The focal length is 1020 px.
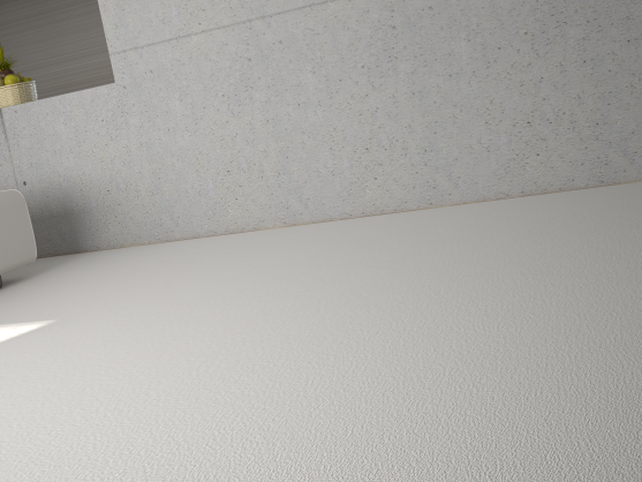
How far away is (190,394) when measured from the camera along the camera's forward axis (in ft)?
9.69

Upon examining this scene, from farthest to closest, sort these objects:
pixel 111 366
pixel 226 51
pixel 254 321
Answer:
pixel 226 51, pixel 254 321, pixel 111 366

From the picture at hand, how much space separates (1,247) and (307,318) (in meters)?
2.62

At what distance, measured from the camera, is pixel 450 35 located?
5.21 meters

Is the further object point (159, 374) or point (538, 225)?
point (538, 225)

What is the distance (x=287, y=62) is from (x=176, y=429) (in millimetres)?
3278

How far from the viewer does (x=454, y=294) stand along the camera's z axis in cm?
352

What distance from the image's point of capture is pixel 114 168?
20.4 ft

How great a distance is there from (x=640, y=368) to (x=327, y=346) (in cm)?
100

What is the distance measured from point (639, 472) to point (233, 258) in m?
3.32

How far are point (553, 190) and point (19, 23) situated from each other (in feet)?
26.0

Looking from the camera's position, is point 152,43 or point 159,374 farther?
point 152,43

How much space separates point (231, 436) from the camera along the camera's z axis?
255 centimetres

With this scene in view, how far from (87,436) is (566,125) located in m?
3.16

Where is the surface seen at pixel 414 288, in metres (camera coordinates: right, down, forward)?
(0.33, 0.17, 3.71)

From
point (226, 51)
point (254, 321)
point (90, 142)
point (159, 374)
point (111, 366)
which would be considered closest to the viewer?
point (159, 374)

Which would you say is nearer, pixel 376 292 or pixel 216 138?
pixel 376 292

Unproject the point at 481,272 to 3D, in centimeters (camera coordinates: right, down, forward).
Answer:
(57, 11, 376)

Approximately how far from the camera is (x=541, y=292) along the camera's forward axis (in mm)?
3334

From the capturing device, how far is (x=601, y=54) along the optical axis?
4.94 metres

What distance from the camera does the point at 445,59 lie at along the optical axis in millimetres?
5242

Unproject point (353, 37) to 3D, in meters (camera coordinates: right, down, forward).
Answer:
(0.17, -1.09, 5.41)

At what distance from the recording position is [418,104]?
17.6 ft
